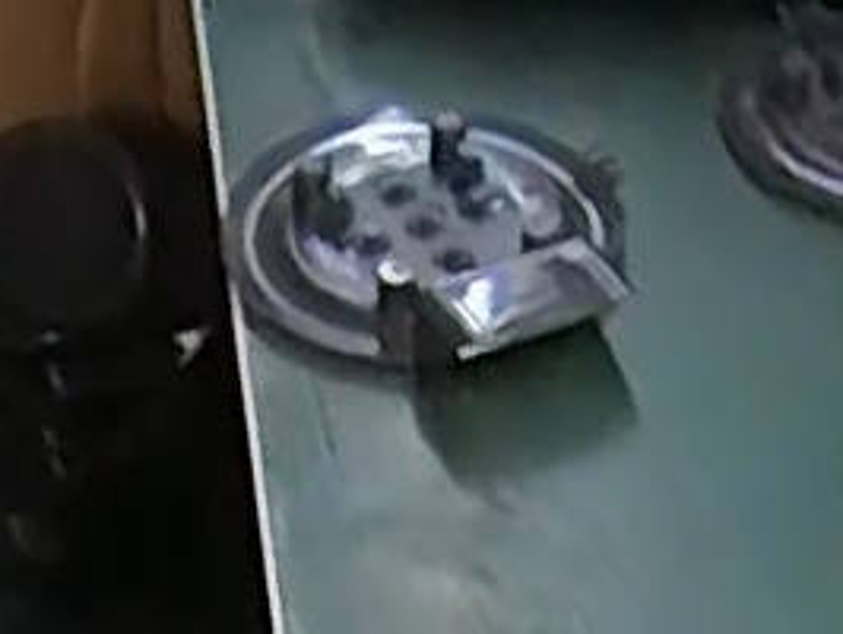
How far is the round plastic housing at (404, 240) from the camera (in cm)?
46.8
